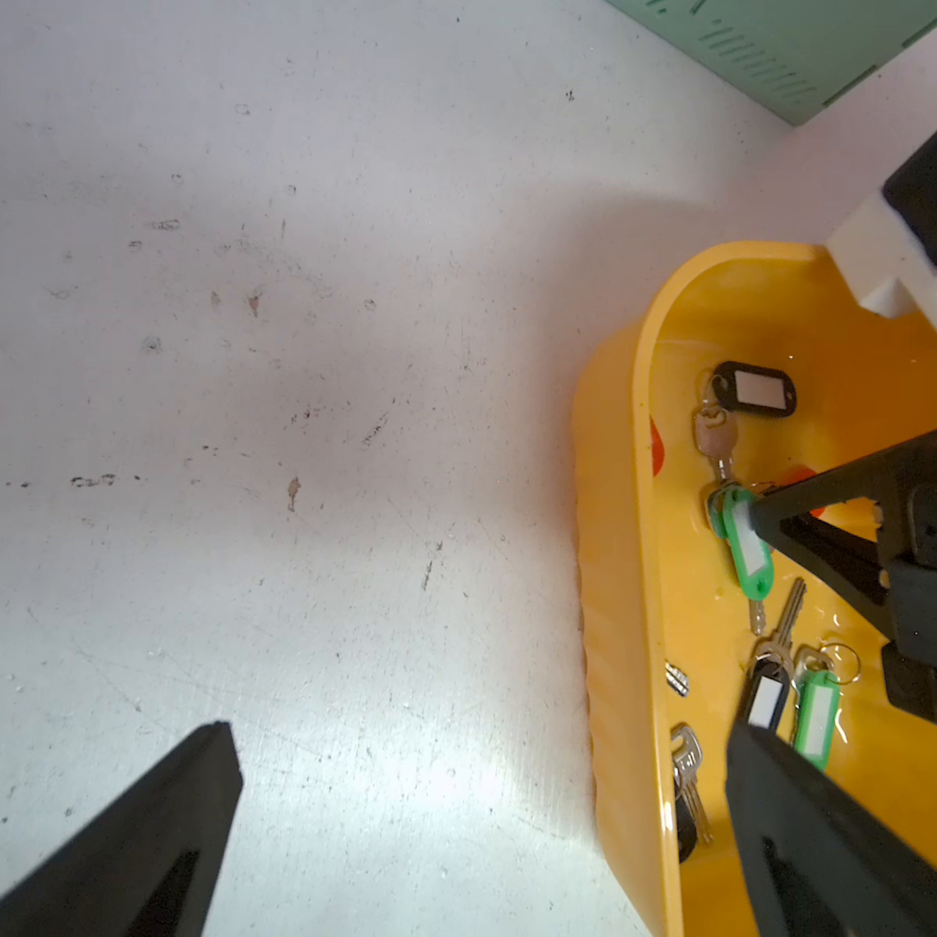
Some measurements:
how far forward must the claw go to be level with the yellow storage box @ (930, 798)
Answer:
7.4 cm.
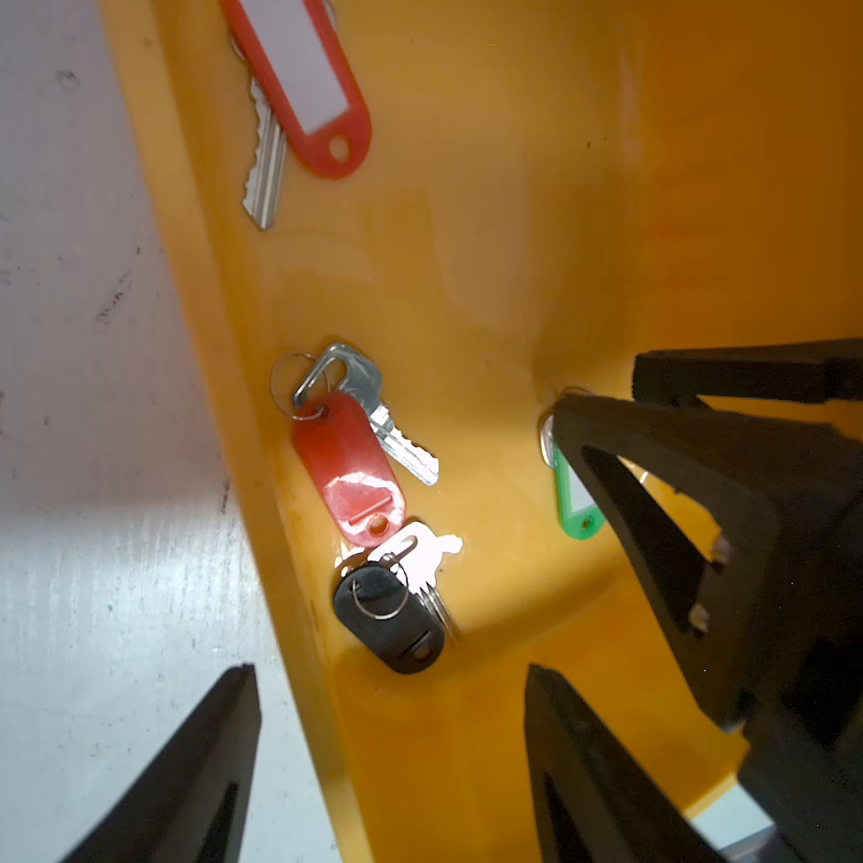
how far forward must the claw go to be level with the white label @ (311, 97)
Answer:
7.9 cm.
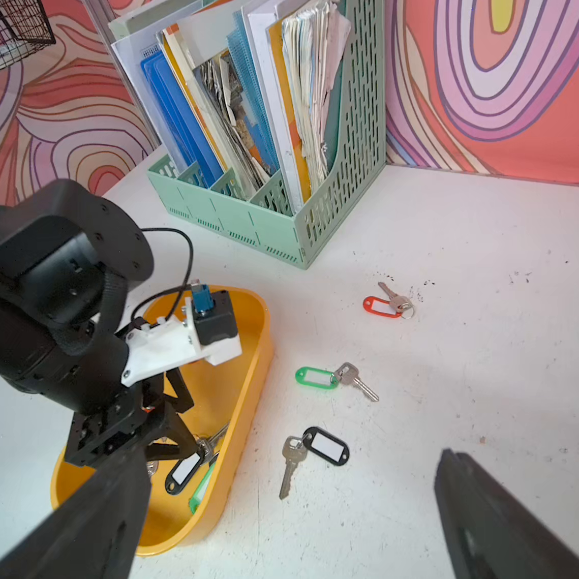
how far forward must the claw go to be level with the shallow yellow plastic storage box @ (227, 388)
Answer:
24.3 cm.
